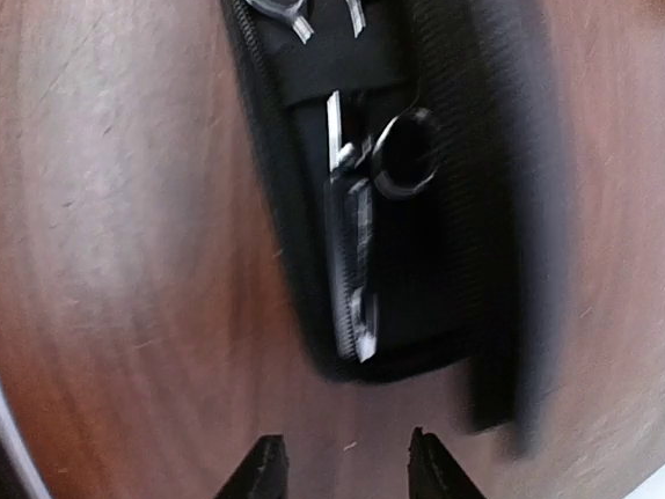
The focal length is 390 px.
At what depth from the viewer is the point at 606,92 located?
0.518 ft

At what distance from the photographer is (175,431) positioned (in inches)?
5.25

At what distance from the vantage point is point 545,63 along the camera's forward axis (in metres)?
0.145

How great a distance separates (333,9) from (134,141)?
76mm

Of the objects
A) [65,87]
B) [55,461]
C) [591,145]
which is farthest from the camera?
[591,145]

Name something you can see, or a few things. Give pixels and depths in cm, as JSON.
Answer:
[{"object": "black case", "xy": [429, 234], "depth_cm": 13.8}]

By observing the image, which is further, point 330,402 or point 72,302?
point 330,402

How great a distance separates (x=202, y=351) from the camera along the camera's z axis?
0.428 ft

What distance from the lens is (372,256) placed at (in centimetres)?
13.3

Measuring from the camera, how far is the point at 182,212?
0.394 feet

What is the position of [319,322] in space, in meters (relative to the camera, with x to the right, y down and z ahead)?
(-0.005, 0.025, 0.135)

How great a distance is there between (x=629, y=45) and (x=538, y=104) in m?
0.097

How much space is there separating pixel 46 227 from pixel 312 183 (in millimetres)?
92

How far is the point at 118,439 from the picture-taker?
0.420ft

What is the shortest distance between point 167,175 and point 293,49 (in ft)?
0.184

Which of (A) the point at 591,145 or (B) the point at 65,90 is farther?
(A) the point at 591,145

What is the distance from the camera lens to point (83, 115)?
10.5 cm

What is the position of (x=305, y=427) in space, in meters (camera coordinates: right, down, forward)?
(-0.011, 0.072, 0.147)
